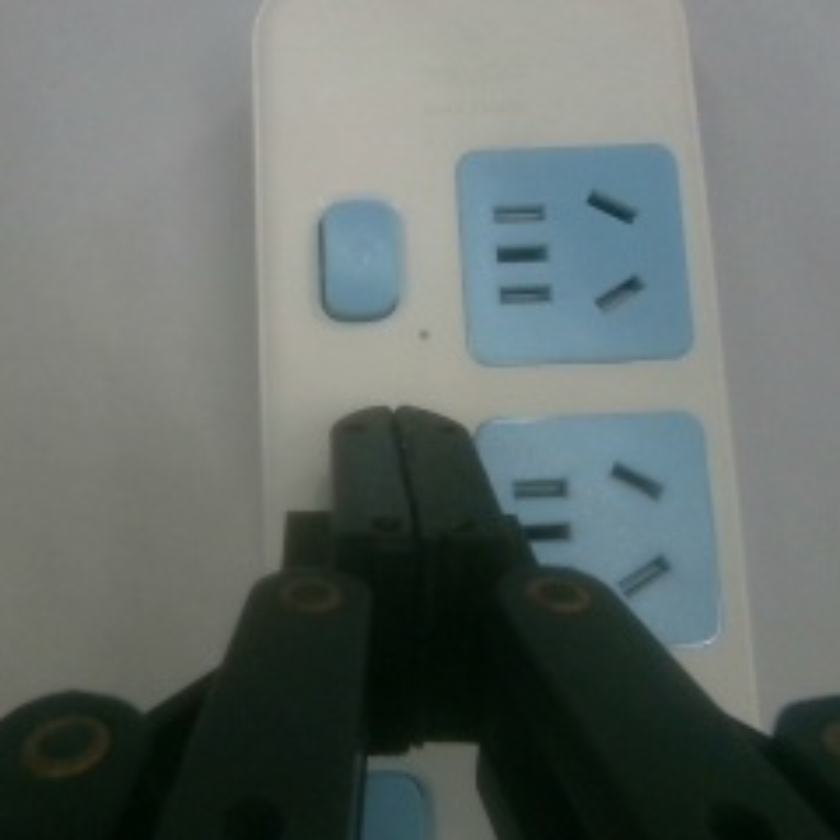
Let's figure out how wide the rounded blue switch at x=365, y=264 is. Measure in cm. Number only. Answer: 1.2
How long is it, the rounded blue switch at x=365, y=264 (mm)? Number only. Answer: 19
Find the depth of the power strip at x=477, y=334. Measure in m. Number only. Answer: 0.115
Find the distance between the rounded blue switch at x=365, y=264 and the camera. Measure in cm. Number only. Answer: 11.6
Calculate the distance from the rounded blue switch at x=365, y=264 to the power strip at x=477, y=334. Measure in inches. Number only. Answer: 0.8
